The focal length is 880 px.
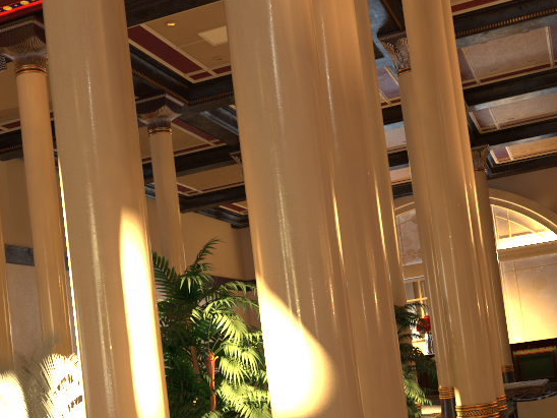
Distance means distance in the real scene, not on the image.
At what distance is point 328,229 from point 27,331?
1355 centimetres

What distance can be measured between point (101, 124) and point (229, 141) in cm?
1341

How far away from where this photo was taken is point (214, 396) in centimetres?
418

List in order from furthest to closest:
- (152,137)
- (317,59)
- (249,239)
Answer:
(249,239) → (152,137) → (317,59)

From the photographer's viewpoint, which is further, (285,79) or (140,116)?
(140,116)

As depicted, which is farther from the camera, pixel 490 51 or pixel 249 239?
pixel 249 239

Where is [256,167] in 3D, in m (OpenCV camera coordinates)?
(-0.08, -0.15, 3.41)

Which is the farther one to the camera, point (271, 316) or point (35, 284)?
point (35, 284)

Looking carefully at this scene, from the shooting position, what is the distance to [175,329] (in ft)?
13.1

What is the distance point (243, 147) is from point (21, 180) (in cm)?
1398

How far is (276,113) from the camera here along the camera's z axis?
134 inches

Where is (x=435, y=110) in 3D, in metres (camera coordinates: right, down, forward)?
(1.40, -0.87, 8.08)

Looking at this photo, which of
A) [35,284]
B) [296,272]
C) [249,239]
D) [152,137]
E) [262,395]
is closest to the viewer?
[296,272]

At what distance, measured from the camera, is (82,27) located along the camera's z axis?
3.75 meters

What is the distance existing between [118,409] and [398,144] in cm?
1749

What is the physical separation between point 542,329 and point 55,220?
55.3ft

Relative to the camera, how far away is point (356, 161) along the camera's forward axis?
13.7 feet

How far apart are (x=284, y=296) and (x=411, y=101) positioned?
9.62 m

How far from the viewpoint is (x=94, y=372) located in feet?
11.5

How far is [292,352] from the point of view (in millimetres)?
3241

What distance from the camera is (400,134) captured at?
1958 cm

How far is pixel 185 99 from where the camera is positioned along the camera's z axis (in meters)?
14.5

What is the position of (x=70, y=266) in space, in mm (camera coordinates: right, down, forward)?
(-858, 243, 3663)
